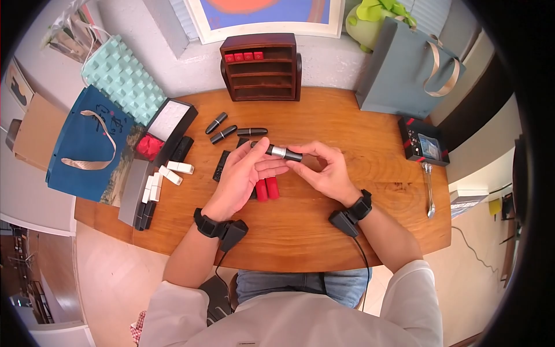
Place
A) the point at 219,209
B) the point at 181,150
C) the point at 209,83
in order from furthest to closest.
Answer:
the point at 209,83
the point at 181,150
the point at 219,209

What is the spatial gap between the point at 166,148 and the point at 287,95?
1.124ft

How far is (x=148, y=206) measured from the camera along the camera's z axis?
1.336 feet

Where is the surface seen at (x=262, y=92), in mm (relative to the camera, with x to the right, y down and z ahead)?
(15, -221, 411)

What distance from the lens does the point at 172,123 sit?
0.451 meters

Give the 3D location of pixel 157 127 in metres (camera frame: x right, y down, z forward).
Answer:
(-0.297, -0.157, 0.455)

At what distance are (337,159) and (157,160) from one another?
0.422 metres

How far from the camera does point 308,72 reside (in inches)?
16.60

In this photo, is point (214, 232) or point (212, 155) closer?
point (214, 232)

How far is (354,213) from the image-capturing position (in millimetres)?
308

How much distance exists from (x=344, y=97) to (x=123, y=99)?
24.81 inches

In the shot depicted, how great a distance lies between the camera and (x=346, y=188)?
30.3cm

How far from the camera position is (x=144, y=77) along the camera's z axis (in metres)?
0.365

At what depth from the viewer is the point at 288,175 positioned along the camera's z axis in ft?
1.265

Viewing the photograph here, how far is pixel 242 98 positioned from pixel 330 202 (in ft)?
1.135

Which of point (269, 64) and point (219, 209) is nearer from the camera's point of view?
point (219, 209)

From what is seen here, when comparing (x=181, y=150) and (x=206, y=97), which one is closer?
(x=181, y=150)

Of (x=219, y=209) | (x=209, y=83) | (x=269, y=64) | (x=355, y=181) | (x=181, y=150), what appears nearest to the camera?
(x=219, y=209)

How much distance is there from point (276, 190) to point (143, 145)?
1.295ft

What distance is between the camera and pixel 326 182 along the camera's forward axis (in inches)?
11.73

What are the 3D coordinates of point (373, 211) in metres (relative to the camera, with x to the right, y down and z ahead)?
(0.225, 0.060, 0.283)

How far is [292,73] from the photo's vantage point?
13.65 inches

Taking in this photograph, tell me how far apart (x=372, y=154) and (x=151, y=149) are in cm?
59.2
